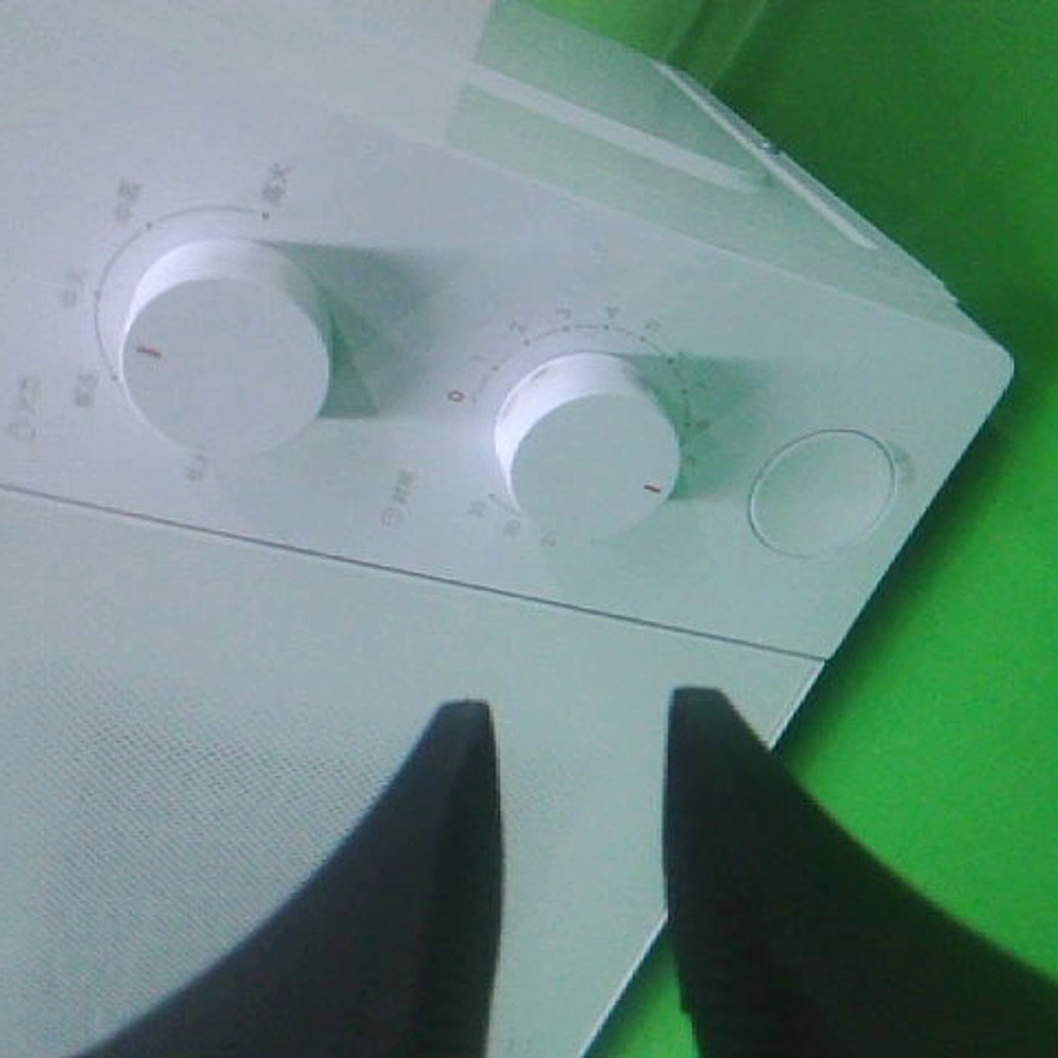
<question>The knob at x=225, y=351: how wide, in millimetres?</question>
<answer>35 mm</answer>
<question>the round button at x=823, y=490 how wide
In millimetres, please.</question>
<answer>35 mm</answer>
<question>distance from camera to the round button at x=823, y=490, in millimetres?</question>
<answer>254 mm</answer>
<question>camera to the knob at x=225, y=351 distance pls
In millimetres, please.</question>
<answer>198 mm</answer>
